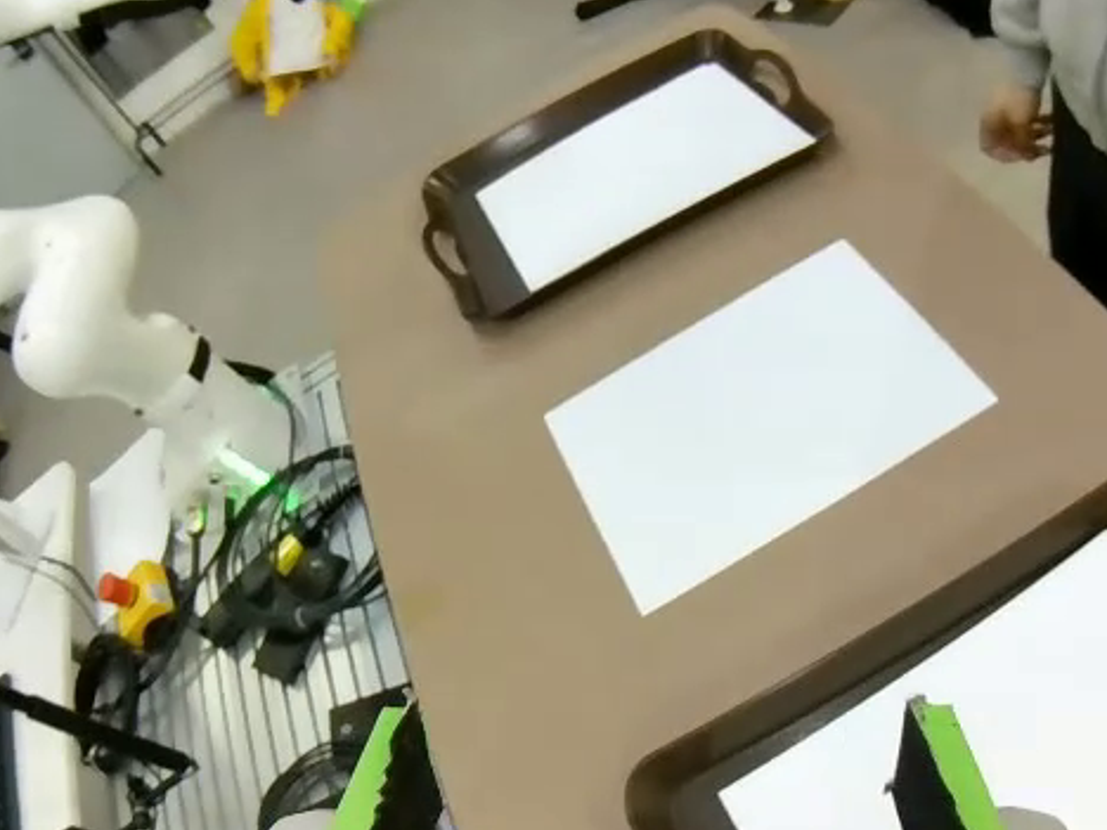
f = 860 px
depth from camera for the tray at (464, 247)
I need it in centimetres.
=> 85.6 cm
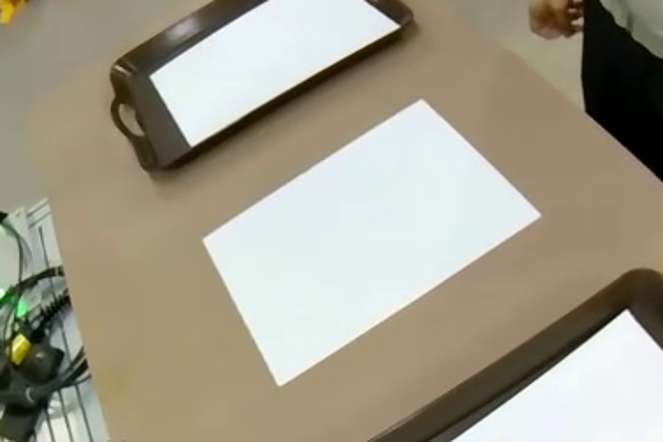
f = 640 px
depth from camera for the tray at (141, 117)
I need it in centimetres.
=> 84.8 cm
